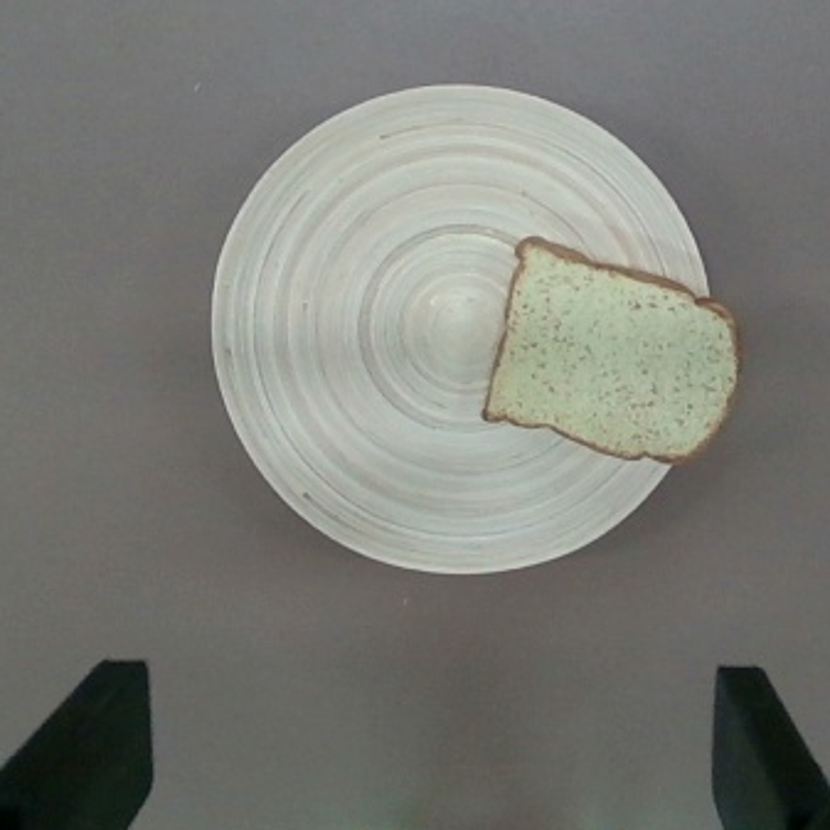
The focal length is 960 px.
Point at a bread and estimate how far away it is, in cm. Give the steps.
Pixel: (619, 360)
Endpoints: (505, 327), (732, 391)
Apparent span = √((732 - 505)² + (391 - 327)²) = 236 px
Actual span ≈ 13.8 cm
Distance = focal length · actual span / apparent span = 960 · 13.8 / 236 = 56.1 cm
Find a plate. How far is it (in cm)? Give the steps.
Pixel: (368, 262)
Endpoints: (398, 565), (503, 89)
Apparent span = √((503 - 398)² + (565 - 89)²) = 487 px
Actual span ≈ 29.9 cm
Distance = focal length · actual span / apparent span = 960 · 29.9 / 487 = 58.9 cm
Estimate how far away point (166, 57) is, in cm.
57.0
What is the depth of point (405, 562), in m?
0.601
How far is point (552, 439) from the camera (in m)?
0.600
